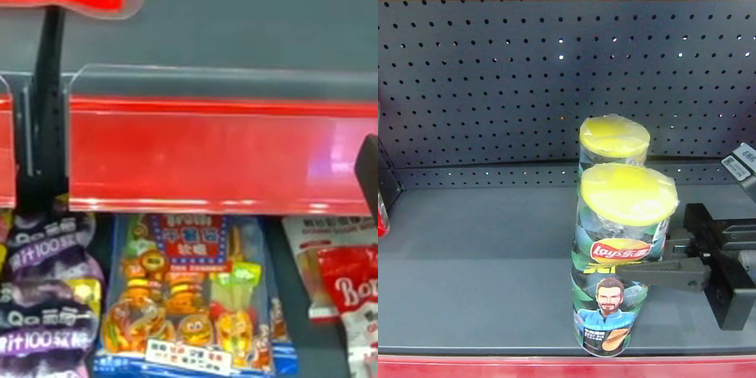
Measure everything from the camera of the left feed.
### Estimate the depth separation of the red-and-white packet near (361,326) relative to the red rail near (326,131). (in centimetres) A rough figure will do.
about 37 centimetres

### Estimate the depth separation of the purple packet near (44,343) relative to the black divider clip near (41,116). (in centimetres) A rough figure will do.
about 36 centimetres

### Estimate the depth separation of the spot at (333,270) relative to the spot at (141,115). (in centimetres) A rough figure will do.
about 41 centimetres

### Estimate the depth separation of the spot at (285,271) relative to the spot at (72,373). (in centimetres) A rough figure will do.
about 9 centimetres

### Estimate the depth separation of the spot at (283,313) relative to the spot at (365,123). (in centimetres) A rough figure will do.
about 40 centimetres

